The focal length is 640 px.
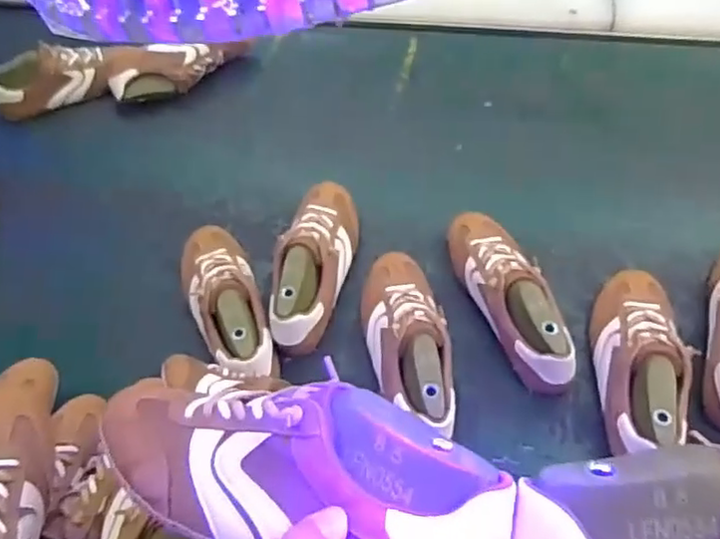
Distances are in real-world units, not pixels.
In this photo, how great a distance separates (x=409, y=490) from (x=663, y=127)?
90.7cm

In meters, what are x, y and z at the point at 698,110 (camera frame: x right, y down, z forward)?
(0.556, -0.263, 1.041)

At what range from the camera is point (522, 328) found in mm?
725

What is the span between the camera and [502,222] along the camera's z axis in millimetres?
892

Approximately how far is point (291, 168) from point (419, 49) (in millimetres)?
378

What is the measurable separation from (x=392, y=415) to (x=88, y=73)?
1.04 m

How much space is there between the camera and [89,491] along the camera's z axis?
0.57 metres

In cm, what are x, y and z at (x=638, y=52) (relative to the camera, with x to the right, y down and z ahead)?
(48.3, -37.7, 109.3)

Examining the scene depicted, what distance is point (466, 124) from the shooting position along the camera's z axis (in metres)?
1.02

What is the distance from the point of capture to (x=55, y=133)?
111.9 cm

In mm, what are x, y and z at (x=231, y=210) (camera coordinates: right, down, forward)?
(-196, -91, 966)

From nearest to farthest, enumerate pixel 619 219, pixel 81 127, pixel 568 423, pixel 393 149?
pixel 568 423 < pixel 619 219 < pixel 393 149 < pixel 81 127

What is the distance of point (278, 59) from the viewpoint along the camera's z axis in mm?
1161

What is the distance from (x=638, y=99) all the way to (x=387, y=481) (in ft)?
3.12

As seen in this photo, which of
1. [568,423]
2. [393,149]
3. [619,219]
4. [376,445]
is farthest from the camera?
[393,149]

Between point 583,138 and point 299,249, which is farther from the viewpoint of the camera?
point 583,138

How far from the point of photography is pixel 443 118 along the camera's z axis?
1.03 m

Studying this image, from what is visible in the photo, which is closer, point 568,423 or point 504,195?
point 568,423

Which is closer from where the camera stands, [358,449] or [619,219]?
[358,449]

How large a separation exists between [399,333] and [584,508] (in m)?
0.40

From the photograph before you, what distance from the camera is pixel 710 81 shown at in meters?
1.06

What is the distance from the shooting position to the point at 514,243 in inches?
33.64

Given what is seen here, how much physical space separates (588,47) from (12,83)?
3.376ft
